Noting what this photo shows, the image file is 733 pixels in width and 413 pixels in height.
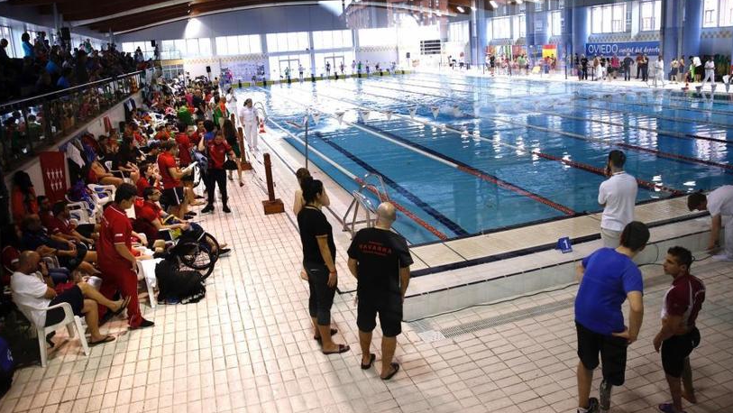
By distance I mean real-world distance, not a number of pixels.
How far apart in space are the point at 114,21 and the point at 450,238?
1279 inches

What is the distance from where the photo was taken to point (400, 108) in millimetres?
22089

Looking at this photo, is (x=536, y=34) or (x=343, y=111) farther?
(x=536, y=34)

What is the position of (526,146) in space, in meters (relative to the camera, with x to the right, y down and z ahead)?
(3.51, -1.31, 13.22)

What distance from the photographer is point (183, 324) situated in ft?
17.6

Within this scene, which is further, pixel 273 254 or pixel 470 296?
pixel 273 254

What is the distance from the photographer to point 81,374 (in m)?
4.59

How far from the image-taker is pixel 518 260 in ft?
19.3

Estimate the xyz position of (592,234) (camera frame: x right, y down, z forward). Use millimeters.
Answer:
(2483, 302, 6615)

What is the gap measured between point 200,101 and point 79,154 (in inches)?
347

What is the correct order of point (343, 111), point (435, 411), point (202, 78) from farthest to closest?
point (202, 78) > point (343, 111) > point (435, 411)

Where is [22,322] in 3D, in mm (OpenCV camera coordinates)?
(-2848, 959, 5042)

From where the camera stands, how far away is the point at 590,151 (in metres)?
12.3

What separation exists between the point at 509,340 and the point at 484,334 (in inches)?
8.5

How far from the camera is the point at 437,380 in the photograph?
419 cm

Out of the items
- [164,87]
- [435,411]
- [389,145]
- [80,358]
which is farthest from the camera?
[164,87]

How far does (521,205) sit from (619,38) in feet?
74.2

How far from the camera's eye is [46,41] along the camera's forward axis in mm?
16233

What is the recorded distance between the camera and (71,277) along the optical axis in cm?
574

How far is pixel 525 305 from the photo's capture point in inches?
212

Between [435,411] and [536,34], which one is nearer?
[435,411]

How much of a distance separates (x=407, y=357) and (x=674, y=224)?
394 cm

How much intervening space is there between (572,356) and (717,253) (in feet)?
9.39
